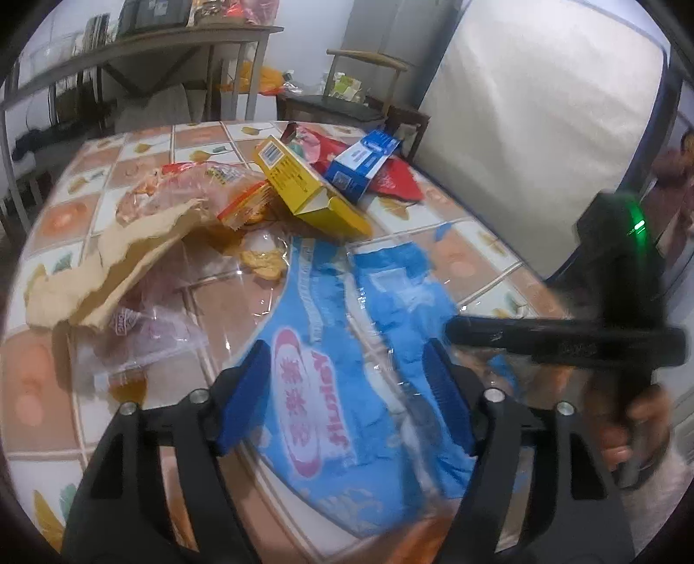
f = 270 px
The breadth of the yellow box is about 3.5 centimeters.
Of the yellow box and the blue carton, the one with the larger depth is the blue carton.
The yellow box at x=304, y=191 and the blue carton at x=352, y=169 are 9.9 centimeters apart.
